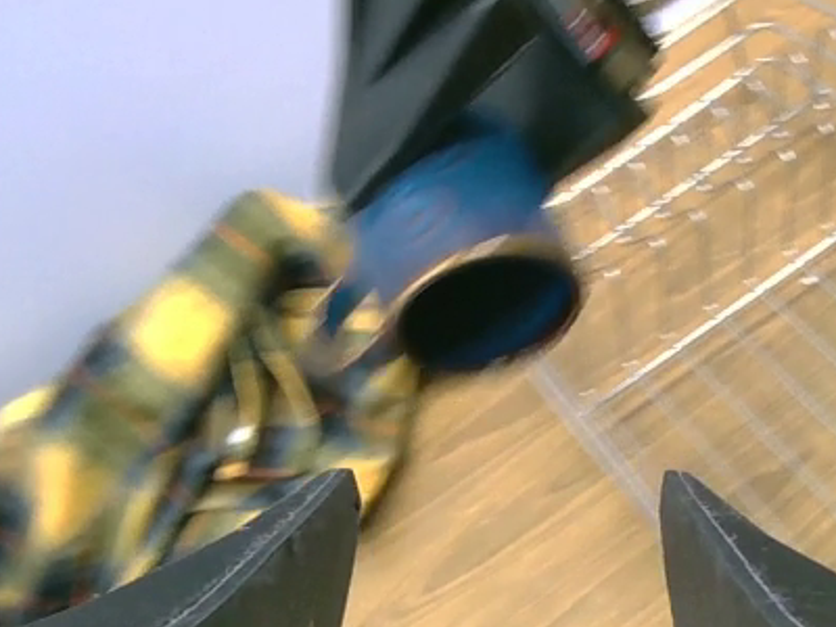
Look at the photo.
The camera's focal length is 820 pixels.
I'd like to know the width of the blue mug. 0.055 m wide.
How much distance separates the camera from the cloth? Its depth is about 0.527 m.
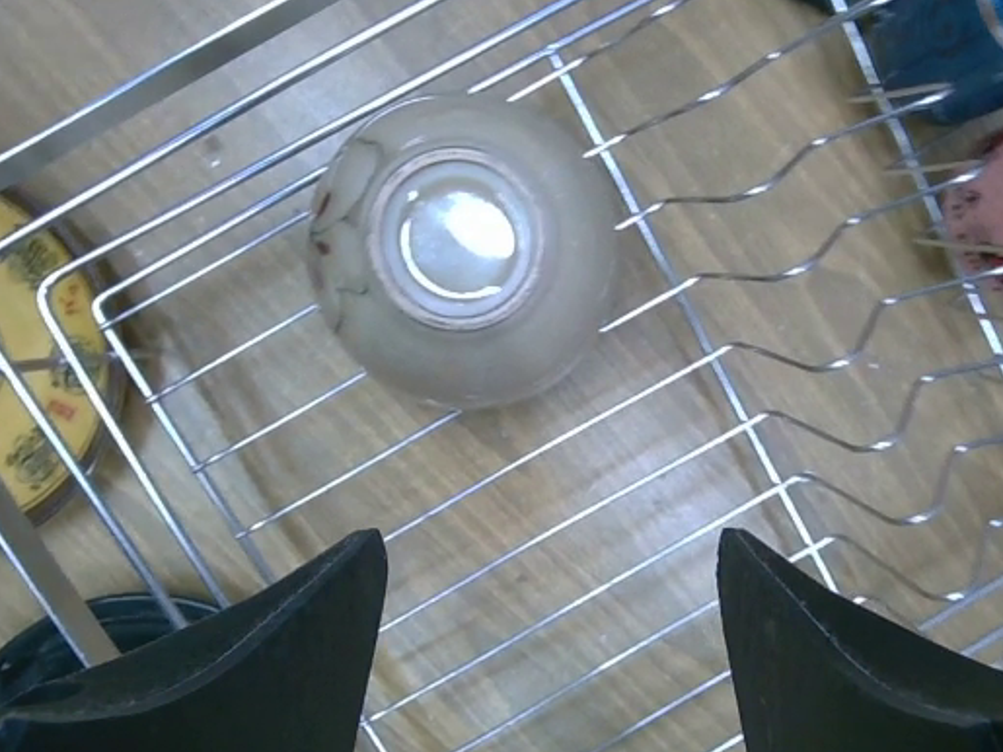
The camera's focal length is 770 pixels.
I'd like to know the width of the beige bowl. 0.095 m wide.
How much distance separates the camera from the beige bowl? Its depth is about 0.227 m.
